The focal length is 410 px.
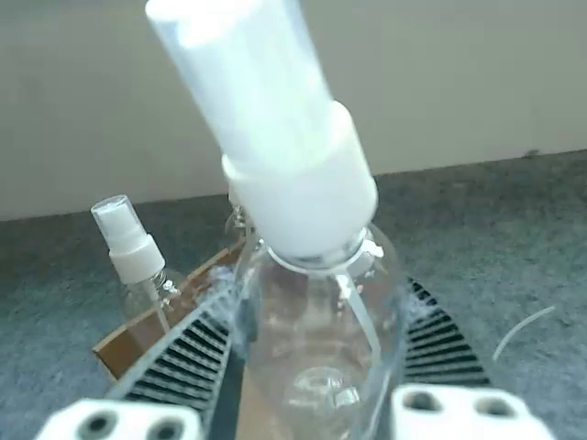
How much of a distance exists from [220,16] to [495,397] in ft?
0.256

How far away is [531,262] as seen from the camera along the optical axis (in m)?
0.319

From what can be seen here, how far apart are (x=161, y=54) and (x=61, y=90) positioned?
113 mm

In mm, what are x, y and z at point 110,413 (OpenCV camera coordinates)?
(-33, 35, 75)

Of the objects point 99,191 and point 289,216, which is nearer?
point 289,216

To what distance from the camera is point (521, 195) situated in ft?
1.255

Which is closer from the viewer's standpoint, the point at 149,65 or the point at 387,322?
the point at 387,322

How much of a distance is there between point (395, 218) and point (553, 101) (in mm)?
191

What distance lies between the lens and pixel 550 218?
352mm

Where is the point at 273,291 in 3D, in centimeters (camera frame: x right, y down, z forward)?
(-0.4, 1.7, 9.5)

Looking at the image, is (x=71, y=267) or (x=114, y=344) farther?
(x=71, y=267)

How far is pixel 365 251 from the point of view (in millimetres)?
91

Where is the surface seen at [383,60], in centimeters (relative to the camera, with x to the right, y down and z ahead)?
(8.4, -14.6, 38.5)

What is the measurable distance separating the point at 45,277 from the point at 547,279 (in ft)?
1.459

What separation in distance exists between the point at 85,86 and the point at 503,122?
41.6 cm

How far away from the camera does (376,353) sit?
0.096 m

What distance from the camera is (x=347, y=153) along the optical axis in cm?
7.7

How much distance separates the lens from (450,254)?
1.117ft

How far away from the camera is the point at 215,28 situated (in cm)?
6.2

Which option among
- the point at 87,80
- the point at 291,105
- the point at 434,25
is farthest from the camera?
the point at 87,80

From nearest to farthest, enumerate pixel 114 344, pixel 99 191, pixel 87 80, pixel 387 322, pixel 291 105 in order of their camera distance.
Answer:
pixel 291 105 < pixel 387 322 < pixel 114 344 < pixel 87 80 < pixel 99 191

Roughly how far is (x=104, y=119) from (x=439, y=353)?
0.431m

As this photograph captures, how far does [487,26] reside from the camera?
0.363 m
